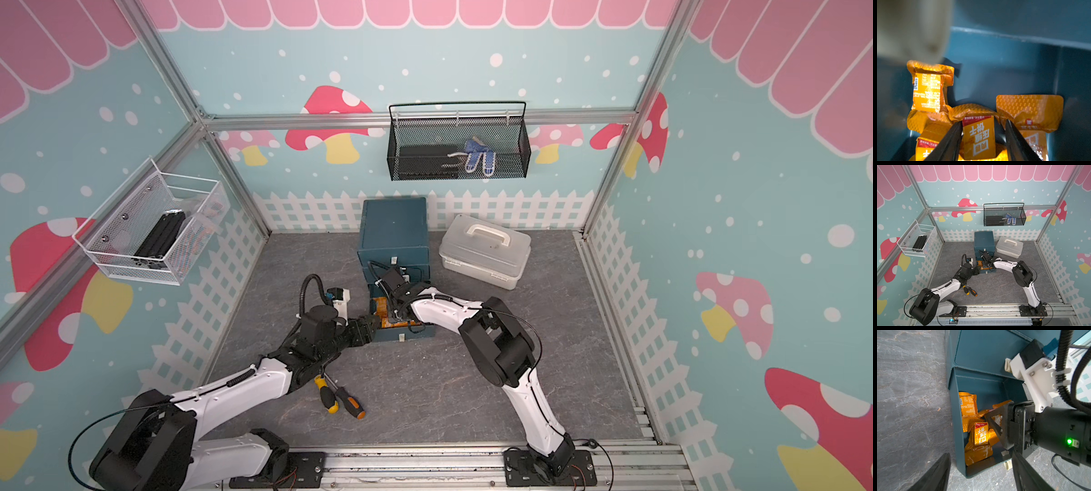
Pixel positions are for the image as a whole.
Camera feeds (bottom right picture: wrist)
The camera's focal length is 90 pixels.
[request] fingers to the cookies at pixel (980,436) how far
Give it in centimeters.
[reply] Around 8.5 centimeters, I'd say.
